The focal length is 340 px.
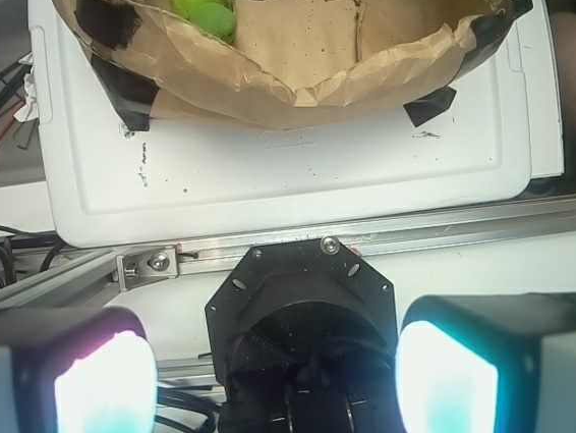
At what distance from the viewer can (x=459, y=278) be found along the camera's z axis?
291 mm

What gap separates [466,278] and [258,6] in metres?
0.284

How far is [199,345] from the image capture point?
289 mm

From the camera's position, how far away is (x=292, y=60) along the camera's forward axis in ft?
0.858

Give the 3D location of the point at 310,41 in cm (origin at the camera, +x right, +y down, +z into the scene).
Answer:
(1.9, -13.9, 26.2)

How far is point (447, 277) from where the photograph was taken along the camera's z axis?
290 millimetres

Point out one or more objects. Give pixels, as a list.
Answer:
- green animal (204, 2)
- aluminium rail (363, 227)

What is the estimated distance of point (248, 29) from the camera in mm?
259

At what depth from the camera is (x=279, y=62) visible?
0.261 metres

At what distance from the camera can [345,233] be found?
0.926ft

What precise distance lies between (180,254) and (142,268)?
0.034 metres

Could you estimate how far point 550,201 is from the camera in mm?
294

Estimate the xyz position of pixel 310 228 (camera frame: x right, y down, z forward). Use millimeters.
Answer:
(19, 10, 280)
